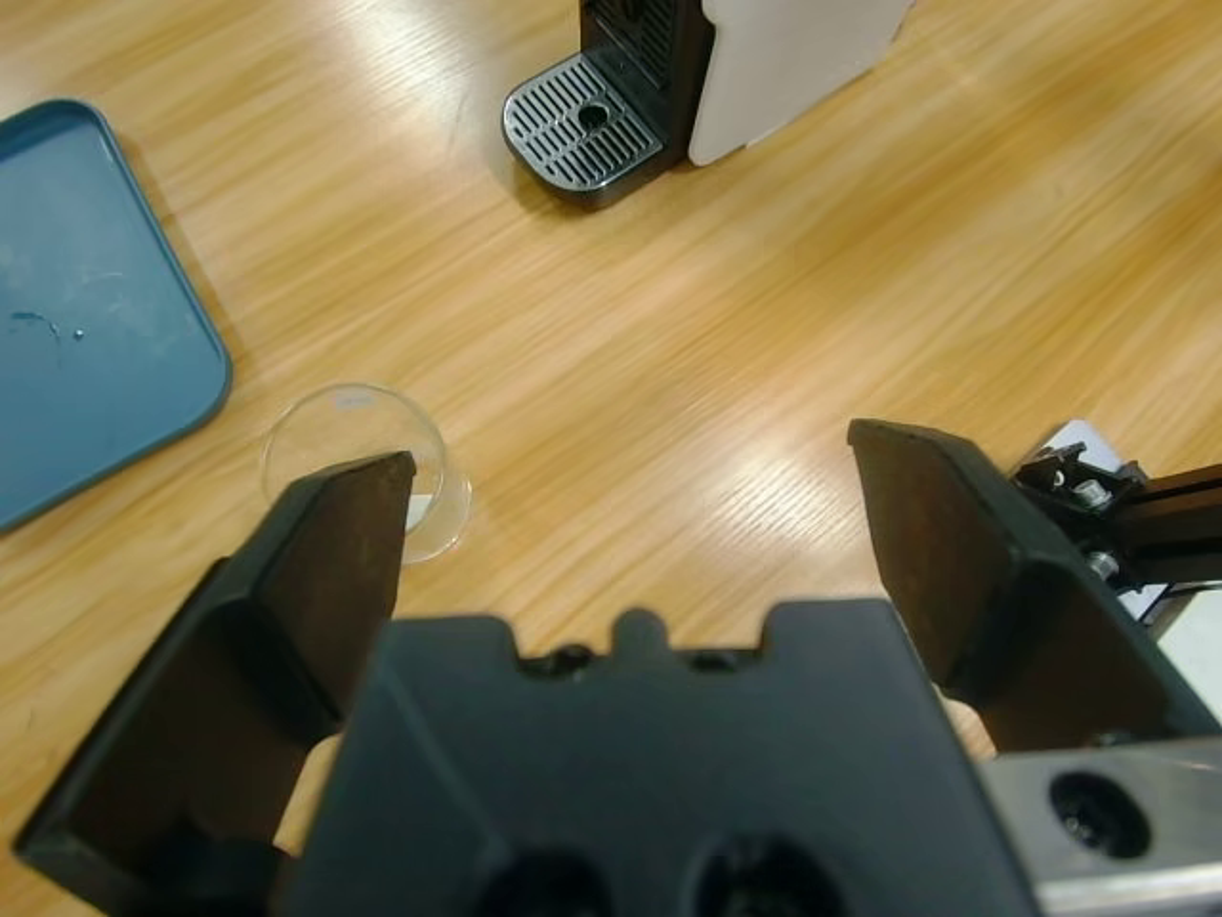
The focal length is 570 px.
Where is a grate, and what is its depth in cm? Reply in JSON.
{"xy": [569, 125], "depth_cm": 33.5}
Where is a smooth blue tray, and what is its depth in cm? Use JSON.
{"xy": [117, 367], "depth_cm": 30.5}
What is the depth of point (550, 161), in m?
0.329
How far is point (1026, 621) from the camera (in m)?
0.076
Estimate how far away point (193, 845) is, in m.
0.061
